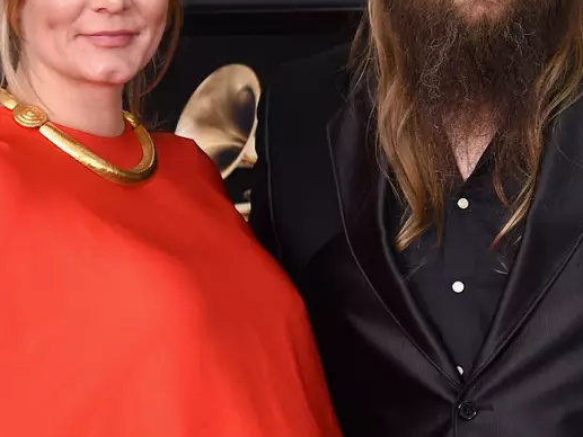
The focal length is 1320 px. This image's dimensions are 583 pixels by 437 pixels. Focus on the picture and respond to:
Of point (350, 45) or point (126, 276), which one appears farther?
point (350, 45)

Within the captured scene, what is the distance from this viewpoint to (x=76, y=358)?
2055 millimetres

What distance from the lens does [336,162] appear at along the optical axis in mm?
2446

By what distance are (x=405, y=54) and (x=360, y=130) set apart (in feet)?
0.55

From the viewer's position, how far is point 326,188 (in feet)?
8.04

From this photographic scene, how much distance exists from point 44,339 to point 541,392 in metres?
0.81

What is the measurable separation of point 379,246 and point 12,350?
25.7 inches

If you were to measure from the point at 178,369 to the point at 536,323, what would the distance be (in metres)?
0.59

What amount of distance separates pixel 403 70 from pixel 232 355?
62 cm

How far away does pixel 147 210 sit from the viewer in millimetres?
2300

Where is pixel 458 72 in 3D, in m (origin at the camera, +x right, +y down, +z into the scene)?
(0.30, -0.26, 2.31)

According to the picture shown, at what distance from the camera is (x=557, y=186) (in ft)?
7.21

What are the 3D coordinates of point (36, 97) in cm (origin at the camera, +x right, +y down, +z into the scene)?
(-45, -21, 231)

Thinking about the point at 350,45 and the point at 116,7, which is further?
the point at 350,45

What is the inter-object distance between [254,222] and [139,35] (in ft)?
1.69

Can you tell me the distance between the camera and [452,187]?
2.30 m

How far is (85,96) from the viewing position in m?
2.32

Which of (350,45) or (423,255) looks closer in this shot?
(423,255)

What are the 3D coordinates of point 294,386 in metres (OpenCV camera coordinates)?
(0.01, 0.29, 2.27)

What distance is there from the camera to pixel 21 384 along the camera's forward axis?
2027mm

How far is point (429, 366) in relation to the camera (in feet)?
7.27
